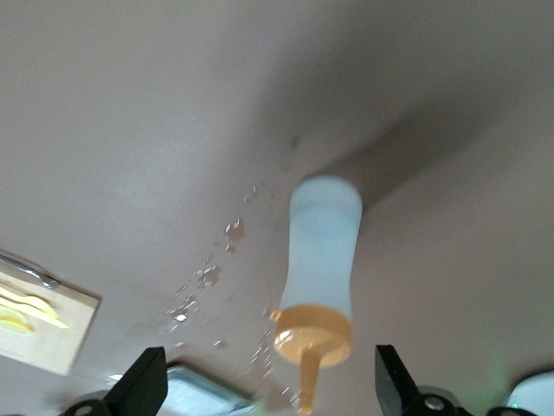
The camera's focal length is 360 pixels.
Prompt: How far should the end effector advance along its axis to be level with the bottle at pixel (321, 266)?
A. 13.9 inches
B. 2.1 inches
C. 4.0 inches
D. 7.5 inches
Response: C

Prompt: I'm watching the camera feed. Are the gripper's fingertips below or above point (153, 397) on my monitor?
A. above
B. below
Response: A

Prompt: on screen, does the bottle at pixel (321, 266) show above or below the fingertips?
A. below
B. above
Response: B

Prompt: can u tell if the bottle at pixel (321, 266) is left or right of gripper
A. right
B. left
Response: A

